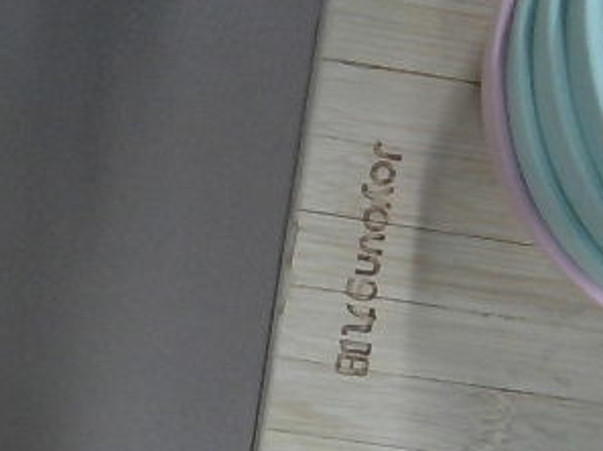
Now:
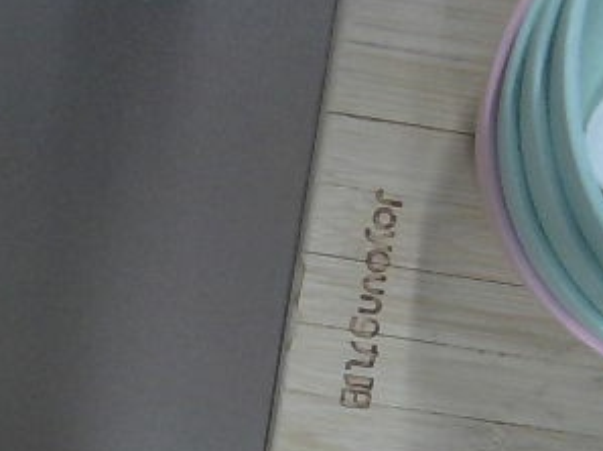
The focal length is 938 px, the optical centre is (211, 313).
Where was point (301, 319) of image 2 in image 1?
[295, 282]
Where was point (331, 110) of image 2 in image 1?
[326, 57]
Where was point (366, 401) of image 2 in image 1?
[363, 368]
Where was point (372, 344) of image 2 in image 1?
[370, 307]
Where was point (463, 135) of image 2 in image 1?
[466, 83]
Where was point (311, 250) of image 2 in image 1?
[305, 208]
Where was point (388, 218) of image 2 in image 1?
[387, 173]
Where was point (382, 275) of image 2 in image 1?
[380, 234]
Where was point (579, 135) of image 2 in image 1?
out of view
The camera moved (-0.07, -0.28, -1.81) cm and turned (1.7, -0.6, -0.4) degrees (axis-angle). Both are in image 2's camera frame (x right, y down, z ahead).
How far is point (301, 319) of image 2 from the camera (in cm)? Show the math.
Match in image 1: (295, 282)
Lens distortion: small
Without the rotation = (295, 282) rotated by (-1.7, 0.6, 0.4) degrees = (305, 310)
Disparity in y = 310 - 319 = -9 px, too small to triangulate
Depth by eye: about 30.1 cm
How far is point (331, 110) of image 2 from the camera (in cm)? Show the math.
Match in image 1: (326, 57)
Lens distortion: small
Without the rotation = (326, 57) rotated by (-1.7, 0.6, 0.4) degrees = (337, 87)
Disparity in y = 87 - 110 = -23 px
Pixels from centre = 87 - 313 = -226 px
Depth = (focal length * move down - pixels from centre * move ahead) / disparity = (938 * (-0.28) - (-226) * (-1.81)) / (-23) = (-262.64 - 409.06) / (-23) = -671.7 / (-23) = 29.2 cm
